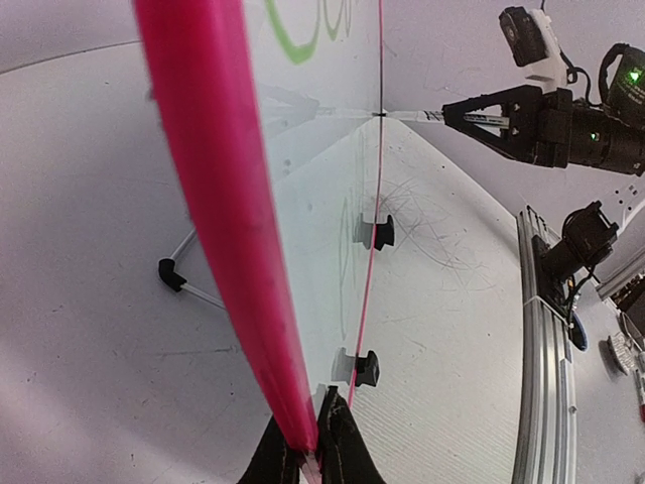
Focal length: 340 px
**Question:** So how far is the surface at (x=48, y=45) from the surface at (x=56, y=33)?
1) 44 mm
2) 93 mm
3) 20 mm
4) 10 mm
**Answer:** 3)

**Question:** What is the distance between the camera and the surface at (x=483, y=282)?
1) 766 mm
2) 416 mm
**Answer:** 2)

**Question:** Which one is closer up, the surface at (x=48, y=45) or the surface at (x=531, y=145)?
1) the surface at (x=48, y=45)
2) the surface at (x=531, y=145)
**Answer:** 2)

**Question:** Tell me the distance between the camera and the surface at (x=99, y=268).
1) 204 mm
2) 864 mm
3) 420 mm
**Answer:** 1)

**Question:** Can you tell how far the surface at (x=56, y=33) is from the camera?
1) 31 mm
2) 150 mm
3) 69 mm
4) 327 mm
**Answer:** 4)

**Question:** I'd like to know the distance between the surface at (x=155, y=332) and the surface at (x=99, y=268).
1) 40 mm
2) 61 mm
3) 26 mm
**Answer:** 2)

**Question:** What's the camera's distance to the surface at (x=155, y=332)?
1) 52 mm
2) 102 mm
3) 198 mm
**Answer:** 3)

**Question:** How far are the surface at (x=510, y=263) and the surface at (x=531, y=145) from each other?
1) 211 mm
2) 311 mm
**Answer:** 2)

